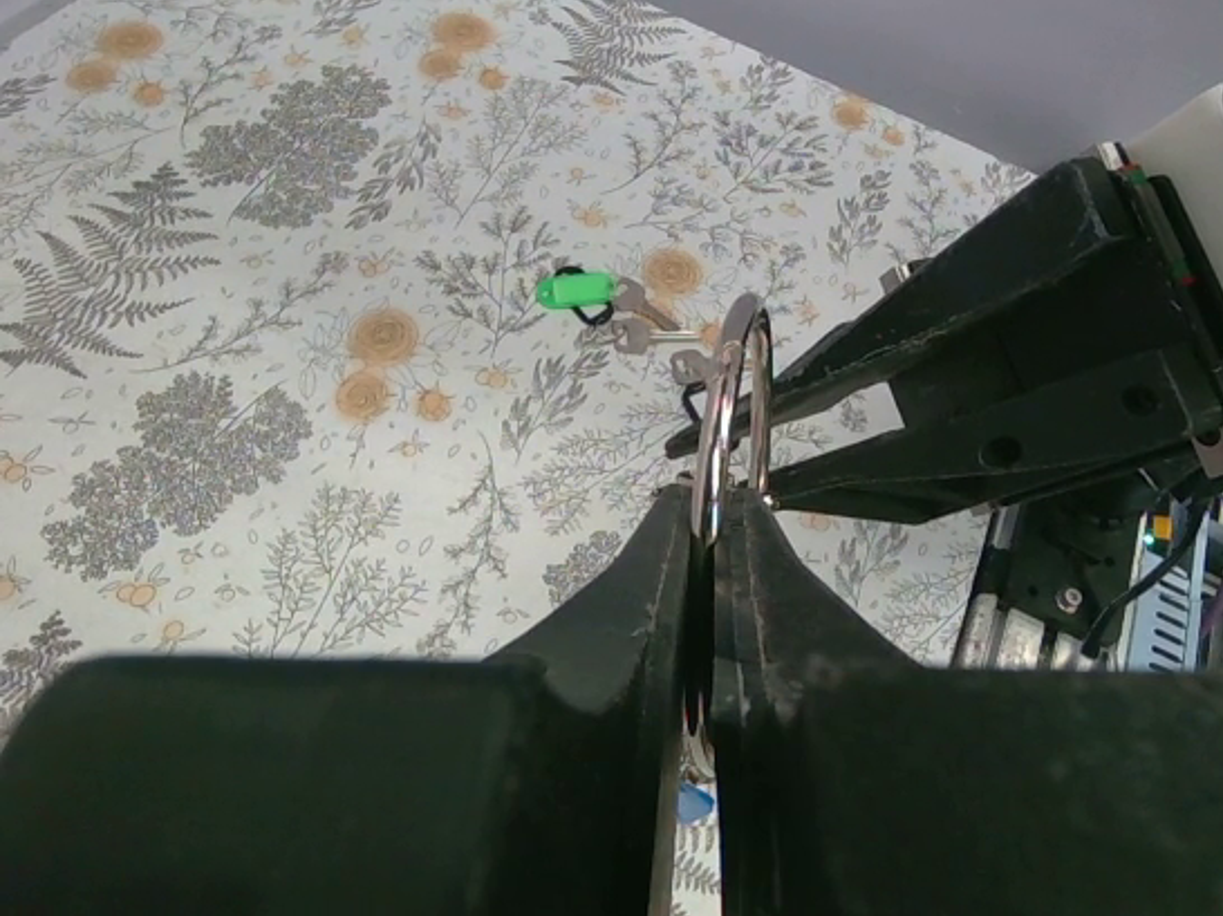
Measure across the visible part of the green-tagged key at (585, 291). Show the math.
True size: about 4.8 cm
Endpoints: (536, 291), (614, 291)
Apparent size = 614 - 536 = 78 px
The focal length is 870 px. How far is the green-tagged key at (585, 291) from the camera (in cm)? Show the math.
Depth = focal length * true size / apparent size = 870 * 4.8 / 78 = 53.5 cm
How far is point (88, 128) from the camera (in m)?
0.542
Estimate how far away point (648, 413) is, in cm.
51.2
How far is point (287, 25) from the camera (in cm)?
62.1
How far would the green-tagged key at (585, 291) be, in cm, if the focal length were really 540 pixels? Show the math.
Depth = focal length * true size / apparent size = 540 * 4.8 / 78 = 33.2 cm
